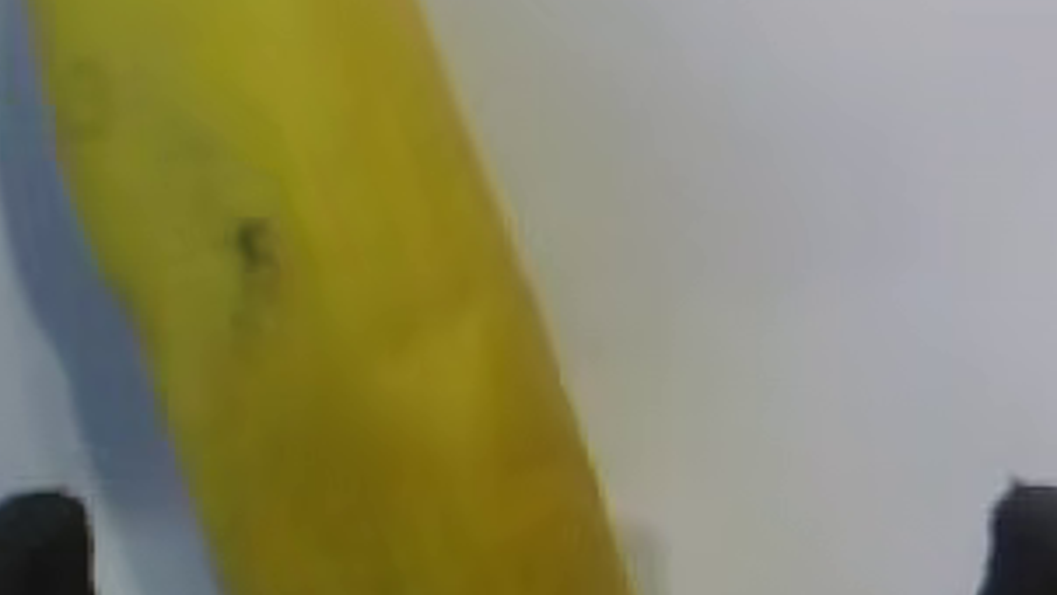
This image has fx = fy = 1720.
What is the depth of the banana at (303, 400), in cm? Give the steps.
Physical size ~ 3.2 cm
Opposite edges: (171, 443), (541, 324)
Size in the image = sqrt((541 - 171)**2 + (443 - 324)**2) = 389 px
Depth = focal length * physical size / size in the image = 1720 * 3.2 / 389 = 14.1 cm
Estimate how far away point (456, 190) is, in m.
0.139
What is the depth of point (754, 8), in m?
0.172
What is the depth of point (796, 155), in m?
0.174
